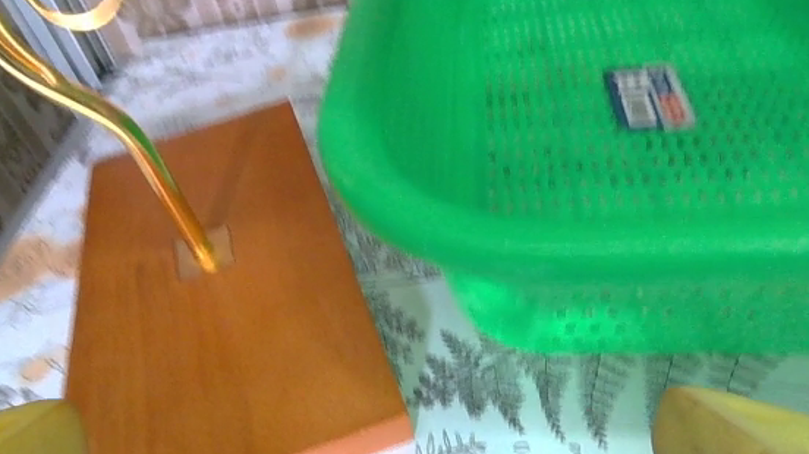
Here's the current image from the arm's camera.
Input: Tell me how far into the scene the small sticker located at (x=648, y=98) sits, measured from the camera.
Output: approximately 28.9 centimeters
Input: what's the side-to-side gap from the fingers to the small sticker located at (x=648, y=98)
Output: right by 14.6 centimeters
